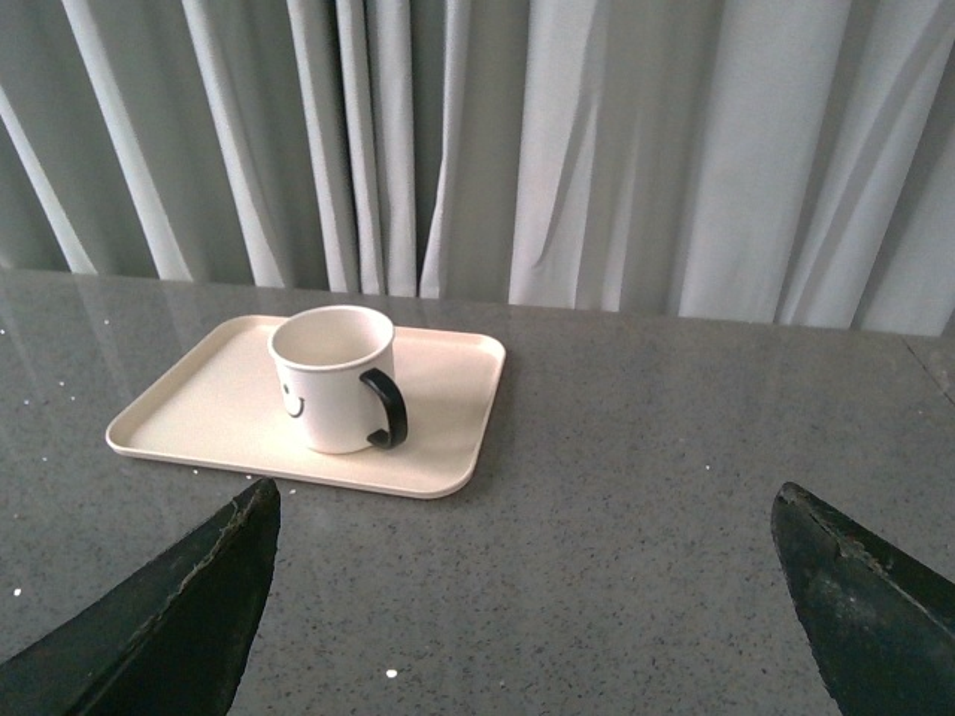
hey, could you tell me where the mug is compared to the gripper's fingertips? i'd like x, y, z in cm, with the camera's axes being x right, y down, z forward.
-13.4, -3.4, 39.2

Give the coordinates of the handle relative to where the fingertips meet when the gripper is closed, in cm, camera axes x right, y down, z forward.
-8.0, -1.2, 32.5

